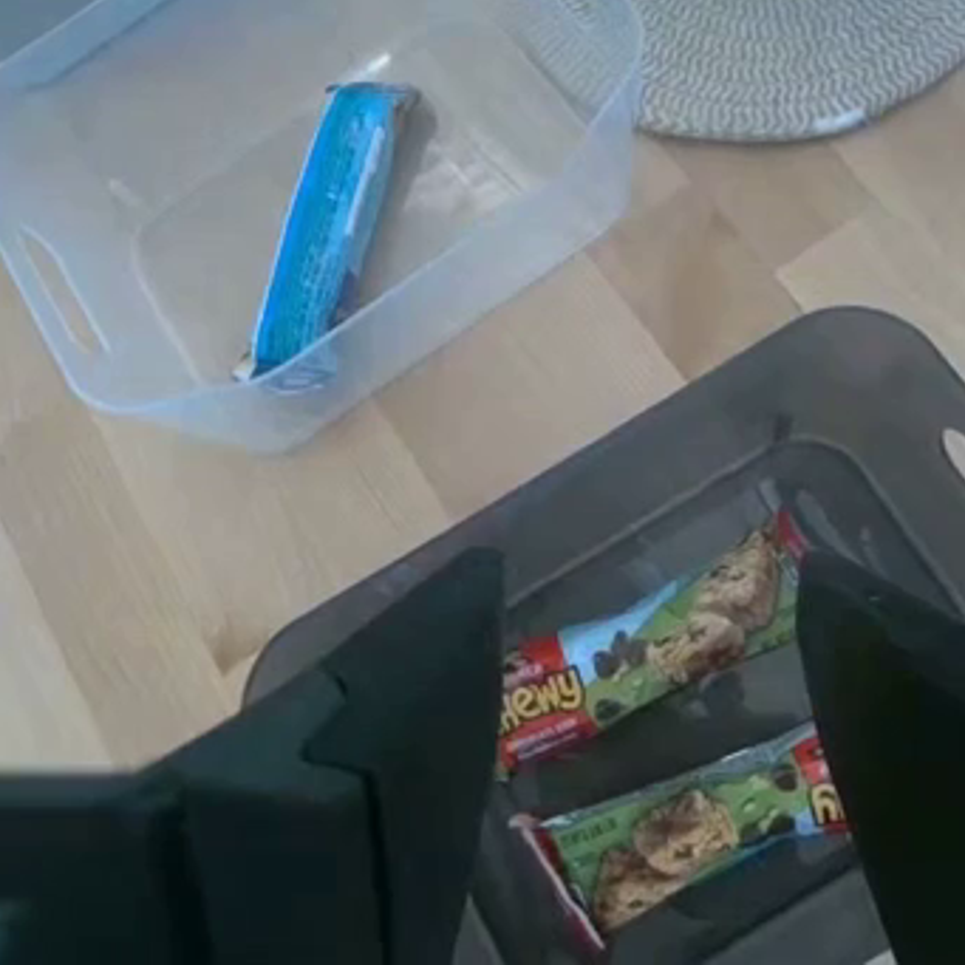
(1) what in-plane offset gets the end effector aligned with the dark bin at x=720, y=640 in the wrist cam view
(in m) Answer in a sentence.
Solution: That's 0.037 m right and 0.091 m down.
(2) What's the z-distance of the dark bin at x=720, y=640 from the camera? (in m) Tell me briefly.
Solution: Roughly 0.270 m from the viewpoint.
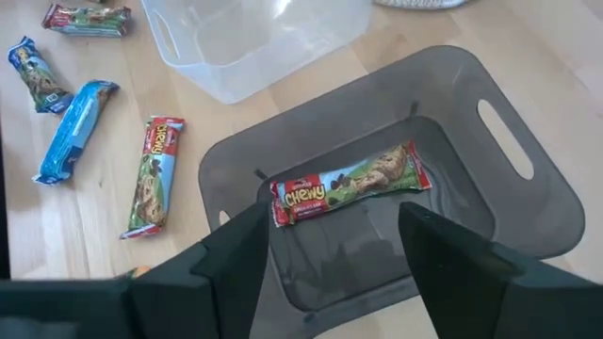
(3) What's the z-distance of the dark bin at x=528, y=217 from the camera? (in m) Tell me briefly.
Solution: Roughly 0.194 m from the viewpoint.
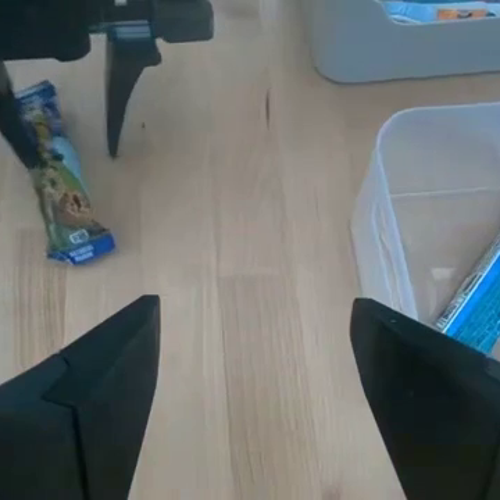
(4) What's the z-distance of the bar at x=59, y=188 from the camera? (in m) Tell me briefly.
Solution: Roughly 0.285 m from the viewpoint.
